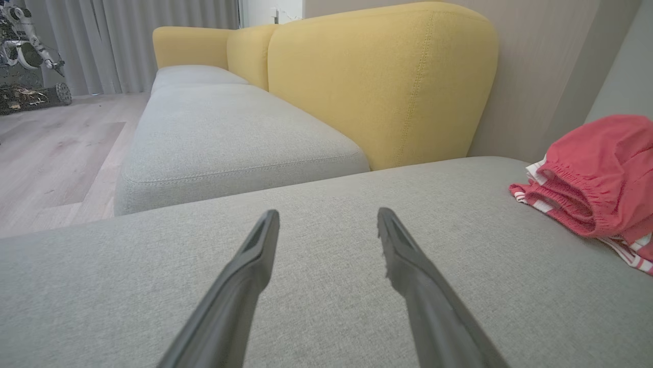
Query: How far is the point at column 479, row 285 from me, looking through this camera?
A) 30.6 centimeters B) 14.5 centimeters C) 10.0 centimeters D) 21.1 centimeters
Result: D
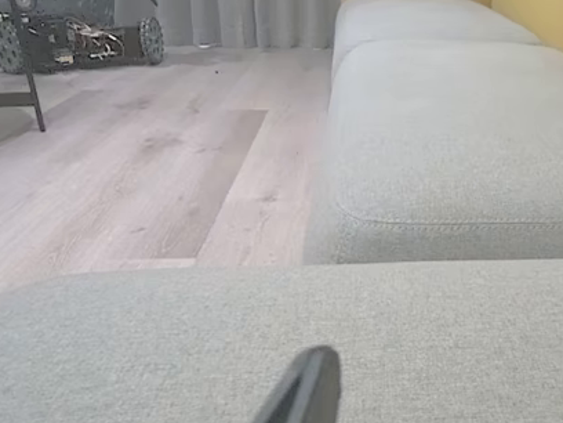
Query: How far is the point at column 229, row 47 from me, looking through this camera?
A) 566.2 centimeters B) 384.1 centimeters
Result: B
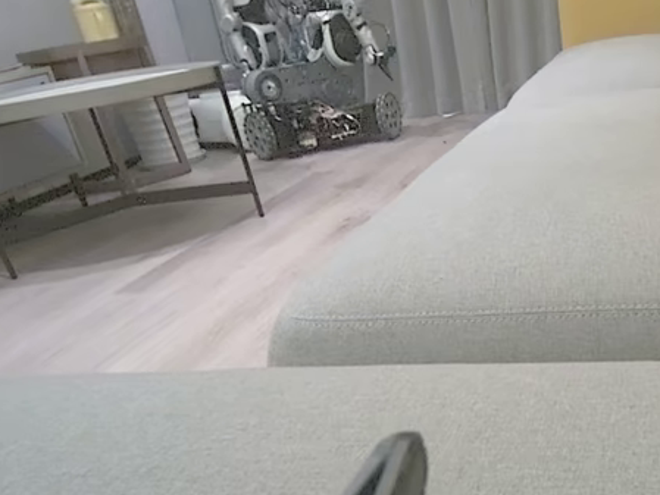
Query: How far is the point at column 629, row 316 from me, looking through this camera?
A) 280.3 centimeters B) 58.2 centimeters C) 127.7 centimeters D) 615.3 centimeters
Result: B
